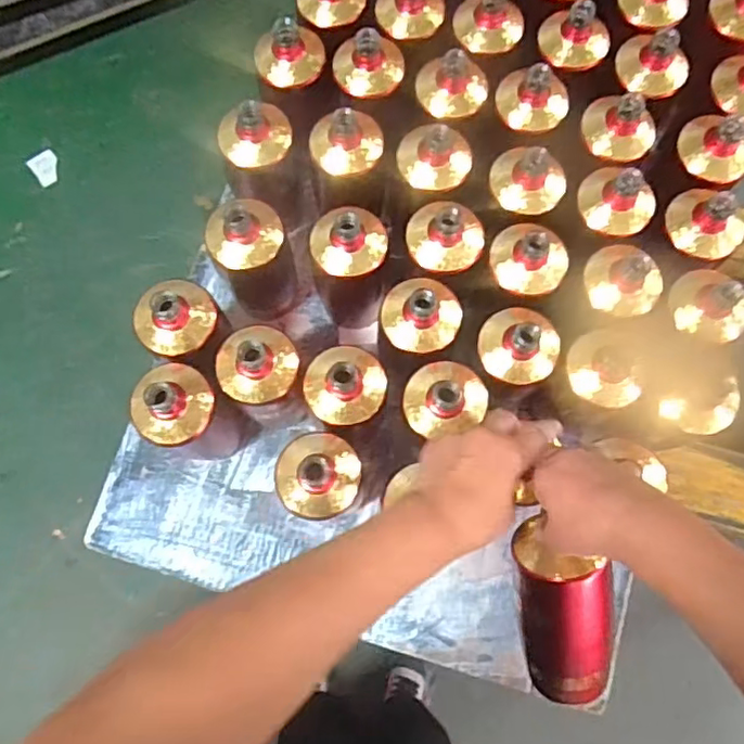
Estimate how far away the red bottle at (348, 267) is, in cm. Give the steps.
Edge pixels: (348, 207), (348, 328)
Physical size ≈ 13.4 cm
Size in pixels = 328 - 207 = 121 px
Focal length ≈ 640 px
Depth = focal length × physical size / size in pixels = 640 × 13.4 / 121 = 70.9 cm
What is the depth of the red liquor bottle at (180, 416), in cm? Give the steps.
Edge pixels: (130, 417), (242, 417)
Physical size ≈ 11.3 cm
Size in pixels = 242 - 130 = 112 px
Depth = focal length × physical size / size in pixels = 640 × 11.3 / 112 = 64.6 cm
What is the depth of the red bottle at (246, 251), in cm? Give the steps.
Edge pixels: (223, 204), (290, 309)
Physical size ≈ 13.4 cm
Size in pixels = √((290 - 223)² + (309 - 204)²) = 125 px
Depth = focal length × physical size / size in pixels = 640 × 13.4 / 125 = 68.6 cm
